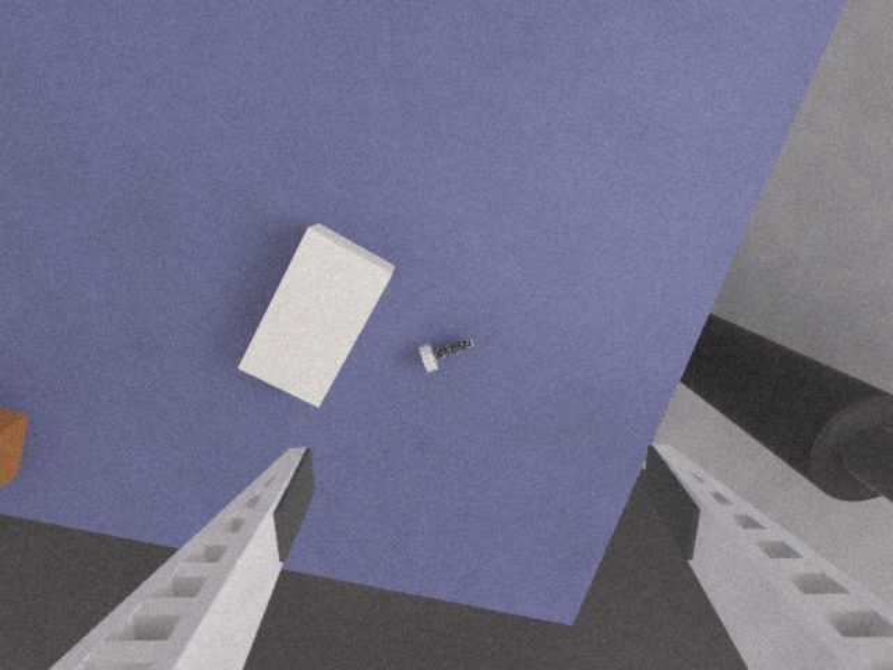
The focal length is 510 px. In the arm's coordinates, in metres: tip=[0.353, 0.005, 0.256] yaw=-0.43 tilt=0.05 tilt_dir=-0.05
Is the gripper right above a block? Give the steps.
Block: pixel (316, 314)
Spot straight below the gripper: (443, 290)
Error right in the image ≈ -0.082 m
Error up in the image ≈ -0.007 m
Image right, in the arm's axes = (cos(yaw), sin(yaw)) = (cos(-0.43), sin(-0.43)) = (0.909, -0.417)
Image up, in the arm's axes = (-sin(yaw), cos(yaw)) = (0.417, 0.909)
Move = error right × image right + error up × image up = -0.082 × (0.909, -0.417) + (-0.007) × (0.417, 0.909) = (-0.077, 0.028) m
Goal = tip + move = (0.353, 0.005) + (-0.077, 0.028) = (0.276, 0.033) m
Length of the move = √((-0.077)² + 0.028²) = 0.082 m
Lined up (within 0.02 m)? 0.082 ≥ 0.02, so no
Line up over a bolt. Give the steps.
Bolt: pixel (440, 352)
Spot straight below the gripper: (443, 290)
Error right in the image ≈ -0.004 m
Error up in the image ≈ -0.040 m
Image right, in the arm's axes = (cos(yaw), sin(yaw)) = (cos(-0.43), sin(-0.43)) = (0.909, -0.417)
Image up, in the arm's axes = (-sin(yaw), cos(yaw)) = (0.417, 0.909)
Move = error right × image right + error up × image up = -0.004 × (0.909, -0.417) + (-0.040) × (0.417, 0.909) = (-0.020, -0.035) m
Goal = tip + move = (0.353, 0.005) + (-0.020, -0.035) = (0.333, -0.030) m
Length of the move = √((-0.020)² + (-0.035)²) = 0.040 m
Lined up to begin with (within 0.02 m)? 0.040 ≥ 0.02, so no
